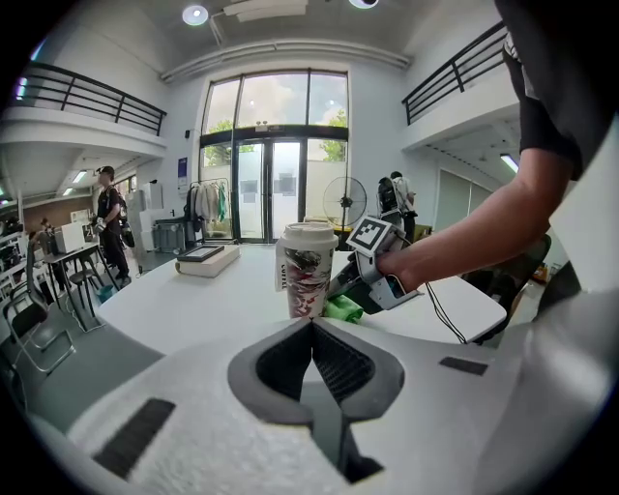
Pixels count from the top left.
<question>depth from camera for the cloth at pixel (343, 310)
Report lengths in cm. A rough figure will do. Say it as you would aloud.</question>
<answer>Twenty-four centimetres</answer>
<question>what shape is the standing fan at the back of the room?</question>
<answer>the fan is round.</answer>
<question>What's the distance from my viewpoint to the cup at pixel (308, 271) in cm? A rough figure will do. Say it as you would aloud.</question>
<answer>Twenty centimetres</answer>
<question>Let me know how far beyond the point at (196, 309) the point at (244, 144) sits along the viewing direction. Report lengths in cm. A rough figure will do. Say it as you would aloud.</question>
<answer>Two hundred fifty-two centimetres</answer>
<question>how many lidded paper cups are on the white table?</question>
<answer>just one</answer>
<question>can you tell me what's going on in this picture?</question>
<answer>a gripper faces a white table with a patterned paper cup on it, while someone's arm reaches in from the right with a device that has a black and white marker, in a bright, high-ceilinged room with a few people in the background.</answer>
